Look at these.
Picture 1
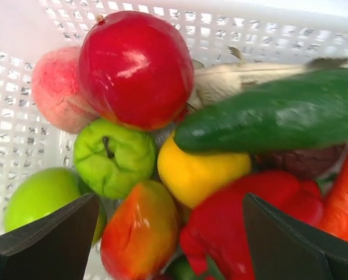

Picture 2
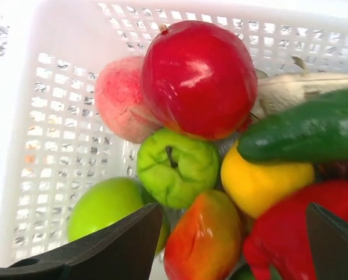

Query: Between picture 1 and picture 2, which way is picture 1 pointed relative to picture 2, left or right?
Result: Right.
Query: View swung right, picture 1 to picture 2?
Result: No.
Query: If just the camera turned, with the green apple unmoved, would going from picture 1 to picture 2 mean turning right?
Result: No.
